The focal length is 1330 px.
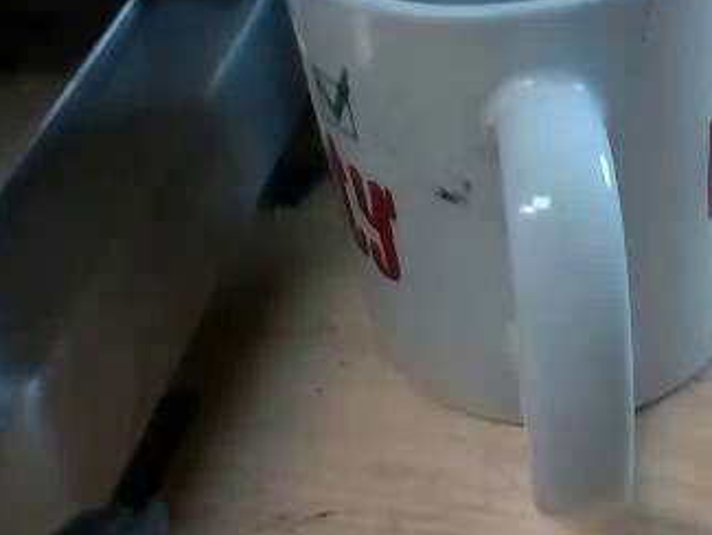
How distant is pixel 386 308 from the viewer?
25.6 centimetres

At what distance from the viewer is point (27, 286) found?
0.231m

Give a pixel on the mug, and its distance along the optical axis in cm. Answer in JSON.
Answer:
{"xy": [518, 126], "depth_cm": 19.5}

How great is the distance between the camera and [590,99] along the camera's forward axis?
0.200 metres

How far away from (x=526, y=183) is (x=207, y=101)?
99 millimetres

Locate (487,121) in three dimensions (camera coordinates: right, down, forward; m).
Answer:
(0.020, -0.023, 0.206)

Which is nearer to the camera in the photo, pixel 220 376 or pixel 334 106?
pixel 334 106

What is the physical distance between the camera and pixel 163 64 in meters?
0.274

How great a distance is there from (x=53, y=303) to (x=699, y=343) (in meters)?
0.118

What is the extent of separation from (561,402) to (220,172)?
4.11 inches

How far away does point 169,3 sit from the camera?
289 millimetres

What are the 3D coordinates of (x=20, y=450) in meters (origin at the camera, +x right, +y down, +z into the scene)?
(-0.052, 0.029, 0.216)

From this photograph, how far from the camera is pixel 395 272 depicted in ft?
0.802

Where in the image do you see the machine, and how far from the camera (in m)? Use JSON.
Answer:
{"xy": [3, 323], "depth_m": 0.225}

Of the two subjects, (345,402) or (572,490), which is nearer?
(572,490)

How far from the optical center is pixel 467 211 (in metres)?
0.221

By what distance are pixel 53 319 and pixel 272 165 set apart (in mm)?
84

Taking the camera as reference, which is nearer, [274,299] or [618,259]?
[618,259]

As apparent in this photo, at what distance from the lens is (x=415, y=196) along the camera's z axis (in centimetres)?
22.4
